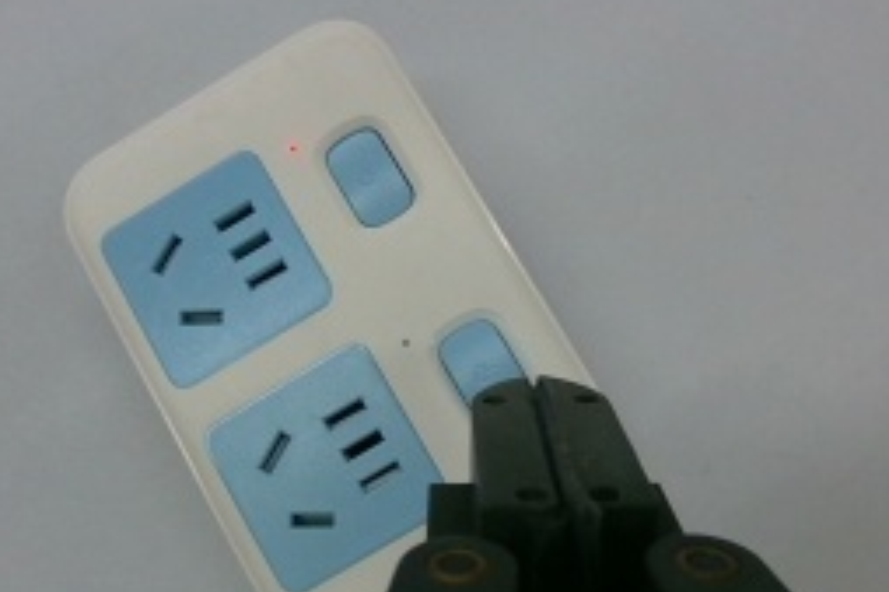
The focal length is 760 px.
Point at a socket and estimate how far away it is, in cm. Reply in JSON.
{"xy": [330, 471], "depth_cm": 13.4}
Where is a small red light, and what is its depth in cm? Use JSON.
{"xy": [295, 148], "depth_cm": 14.0}
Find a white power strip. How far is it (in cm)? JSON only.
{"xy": [260, 369], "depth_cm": 13.6}
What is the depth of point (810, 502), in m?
0.156
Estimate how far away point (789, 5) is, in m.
0.165
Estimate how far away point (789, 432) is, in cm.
15.7
